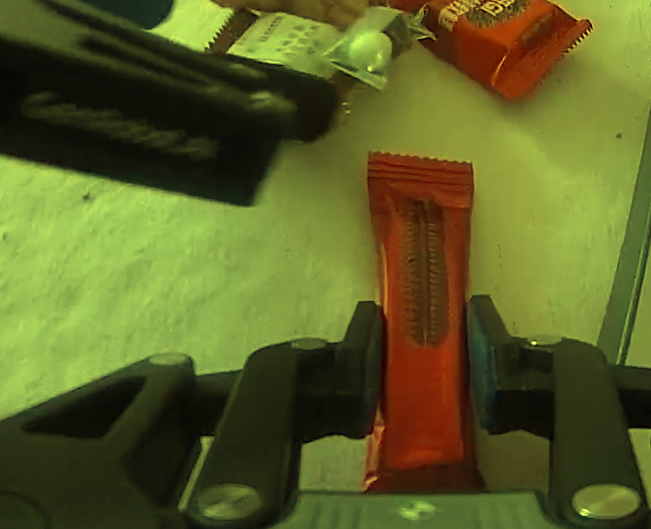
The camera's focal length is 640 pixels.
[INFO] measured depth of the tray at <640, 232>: 15.3 centimeters
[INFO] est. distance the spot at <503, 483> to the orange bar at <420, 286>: 5.1 centimeters
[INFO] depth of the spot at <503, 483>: 14.2 centimeters
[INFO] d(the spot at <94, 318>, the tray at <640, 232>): 15.5 centimeters
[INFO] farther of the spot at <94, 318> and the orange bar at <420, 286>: the spot at <94, 318>
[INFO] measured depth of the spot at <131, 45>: 11.8 centimeters
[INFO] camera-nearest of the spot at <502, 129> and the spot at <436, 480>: the spot at <436, 480>
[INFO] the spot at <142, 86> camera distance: 10.8 centimeters
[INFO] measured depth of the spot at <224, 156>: 12.3 centimeters
